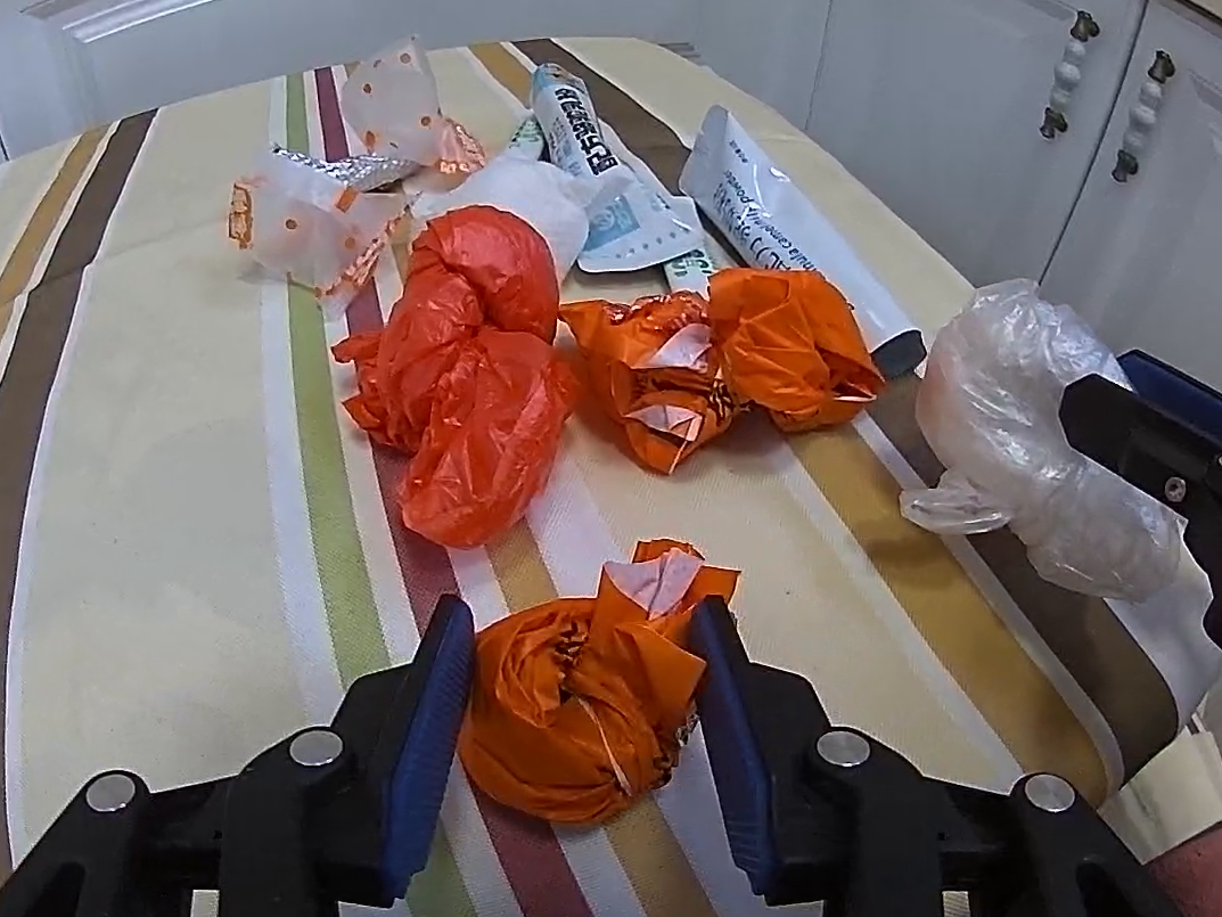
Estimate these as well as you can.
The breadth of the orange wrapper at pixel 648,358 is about 0.031 m.
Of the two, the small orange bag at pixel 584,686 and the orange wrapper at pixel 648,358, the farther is the orange wrapper.
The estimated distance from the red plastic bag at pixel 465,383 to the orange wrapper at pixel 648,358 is 0.041 m.
